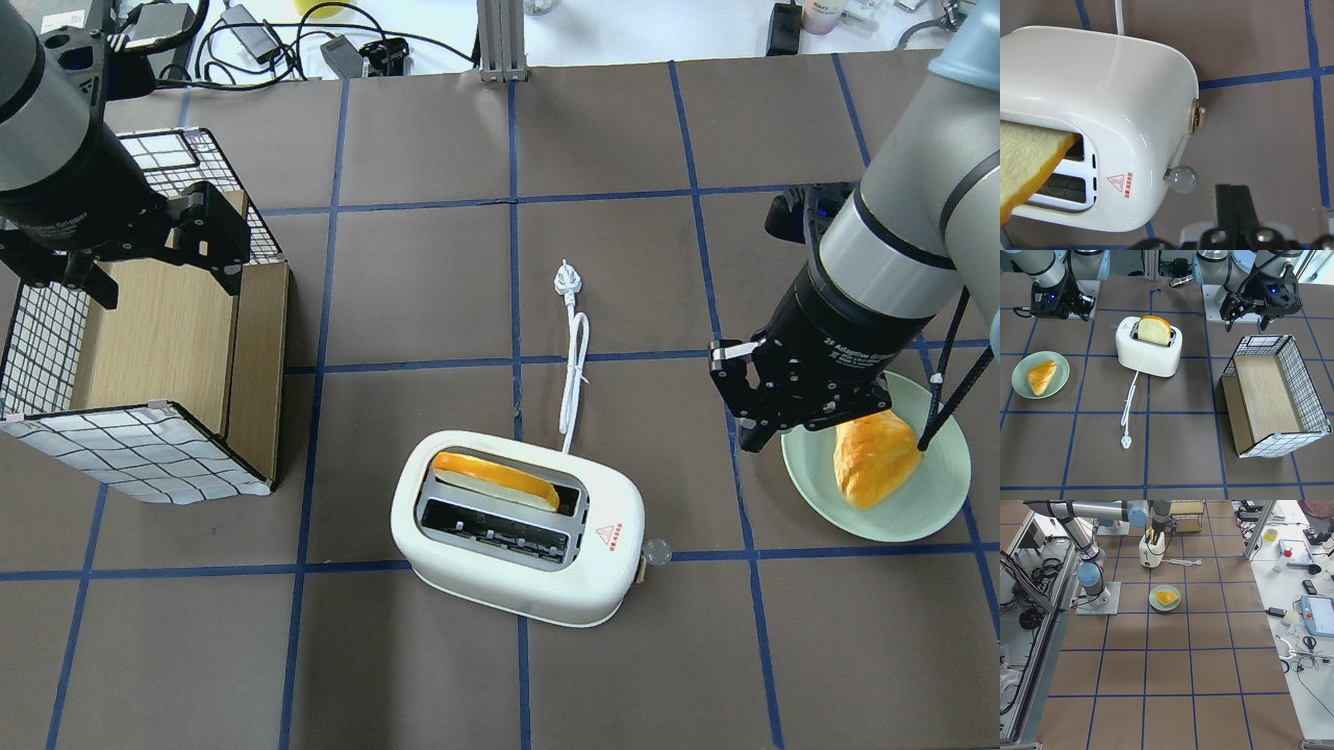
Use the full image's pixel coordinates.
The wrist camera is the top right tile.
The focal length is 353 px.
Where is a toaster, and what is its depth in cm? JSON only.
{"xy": [1088, 95], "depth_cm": 26.7}
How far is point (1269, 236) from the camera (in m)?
0.111
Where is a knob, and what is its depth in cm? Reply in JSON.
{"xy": [1184, 177], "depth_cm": 28.0}
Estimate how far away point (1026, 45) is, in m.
0.337
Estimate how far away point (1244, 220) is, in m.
0.125
